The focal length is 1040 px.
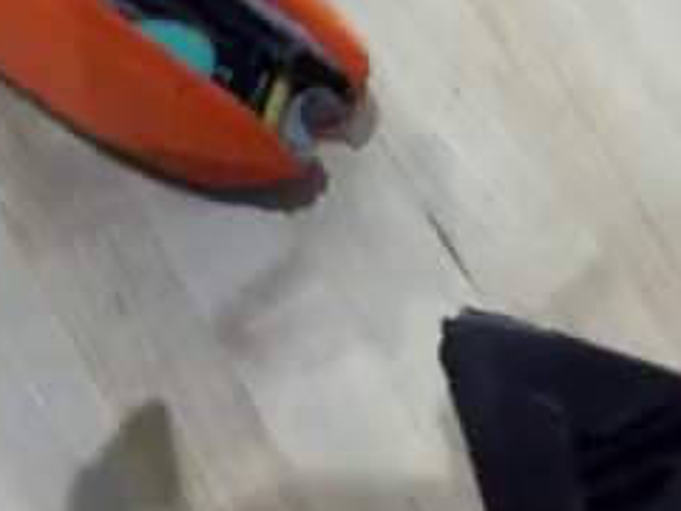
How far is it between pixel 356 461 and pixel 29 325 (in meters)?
0.129

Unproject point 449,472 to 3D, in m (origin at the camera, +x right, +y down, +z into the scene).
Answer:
(0.037, 0.076, 0.372)

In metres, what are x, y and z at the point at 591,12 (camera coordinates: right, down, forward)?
(0.092, -0.090, 0.403)

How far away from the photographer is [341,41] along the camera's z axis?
326 millimetres

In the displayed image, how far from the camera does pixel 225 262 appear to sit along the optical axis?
381 mm

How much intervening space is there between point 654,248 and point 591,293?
2.8cm

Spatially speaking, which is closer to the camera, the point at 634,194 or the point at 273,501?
the point at 273,501

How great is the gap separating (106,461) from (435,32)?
0.201 meters

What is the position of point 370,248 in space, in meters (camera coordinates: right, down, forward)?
(0.010, -0.003, 0.384)

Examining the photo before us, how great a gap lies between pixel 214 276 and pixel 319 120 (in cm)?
6.9

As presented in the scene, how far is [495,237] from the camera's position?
0.387 metres

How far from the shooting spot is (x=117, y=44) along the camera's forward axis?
305 mm

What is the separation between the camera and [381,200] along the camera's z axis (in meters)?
0.387

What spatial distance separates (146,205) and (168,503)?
0.360ft

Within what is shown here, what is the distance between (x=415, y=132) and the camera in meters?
0.392

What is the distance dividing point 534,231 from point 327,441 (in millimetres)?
106

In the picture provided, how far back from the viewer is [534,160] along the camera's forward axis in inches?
15.46

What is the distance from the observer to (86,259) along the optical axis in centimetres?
37.9

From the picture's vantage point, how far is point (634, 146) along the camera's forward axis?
39.5cm
